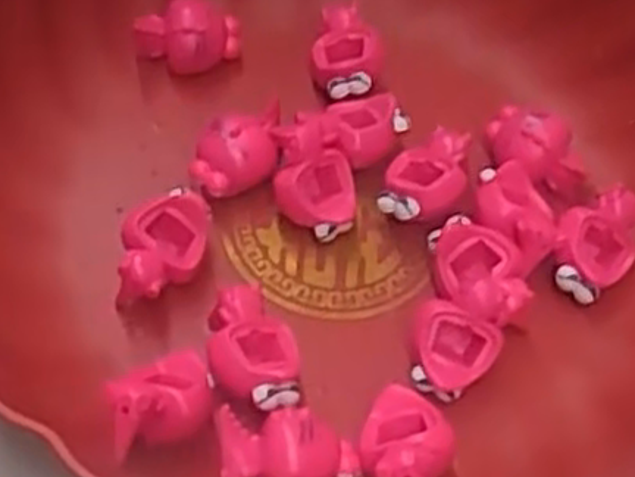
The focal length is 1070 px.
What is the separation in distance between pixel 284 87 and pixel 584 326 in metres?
0.134

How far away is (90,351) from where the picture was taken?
0.305 metres

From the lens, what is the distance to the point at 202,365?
0.297 metres

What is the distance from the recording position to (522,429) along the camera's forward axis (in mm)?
305

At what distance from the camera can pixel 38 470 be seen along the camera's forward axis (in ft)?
0.947

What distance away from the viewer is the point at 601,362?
1.056 ft

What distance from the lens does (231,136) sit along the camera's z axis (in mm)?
333

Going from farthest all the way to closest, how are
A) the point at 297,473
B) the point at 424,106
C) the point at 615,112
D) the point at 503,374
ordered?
the point at 424,106
the point at 615,112
the point at 503,374
the point at 297,473

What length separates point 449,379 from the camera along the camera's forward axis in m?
0.305

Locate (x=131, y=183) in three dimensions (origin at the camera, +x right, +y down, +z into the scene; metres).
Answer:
(-0.060, -0.018, 0.344)

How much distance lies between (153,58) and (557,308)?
0.160 meters

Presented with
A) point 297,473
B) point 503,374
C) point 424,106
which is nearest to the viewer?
point 297,473

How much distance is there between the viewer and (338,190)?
1.114 ft

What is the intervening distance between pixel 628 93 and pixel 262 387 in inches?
6.51

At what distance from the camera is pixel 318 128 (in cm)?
33.5

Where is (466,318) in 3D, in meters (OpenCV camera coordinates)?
(0.042, 0.022, 0.305)

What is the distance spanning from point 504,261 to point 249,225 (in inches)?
3.19

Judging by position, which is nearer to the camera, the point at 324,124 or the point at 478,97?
the point at 324,124

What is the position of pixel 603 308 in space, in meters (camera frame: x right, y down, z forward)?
(0.088, 0.021, 0.335)

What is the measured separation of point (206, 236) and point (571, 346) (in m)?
0.115

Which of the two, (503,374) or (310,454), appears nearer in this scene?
(310,454)

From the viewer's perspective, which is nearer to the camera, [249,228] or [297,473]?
[297,473]

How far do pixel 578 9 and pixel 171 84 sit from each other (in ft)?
0.474
